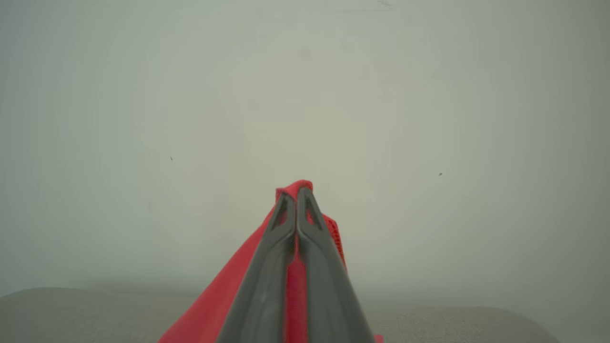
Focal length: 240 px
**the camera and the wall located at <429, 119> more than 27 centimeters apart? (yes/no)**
Yes

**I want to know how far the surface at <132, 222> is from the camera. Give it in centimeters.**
59.3 centimeters or so.

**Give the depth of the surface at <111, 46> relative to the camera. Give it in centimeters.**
Its depth is about 46.2 centimeters.

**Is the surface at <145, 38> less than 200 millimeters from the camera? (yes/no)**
No

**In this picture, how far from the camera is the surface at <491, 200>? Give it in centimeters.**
Depth: 49.5 centimeters.

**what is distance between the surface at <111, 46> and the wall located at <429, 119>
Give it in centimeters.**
Approximately 66.7 centimeters.

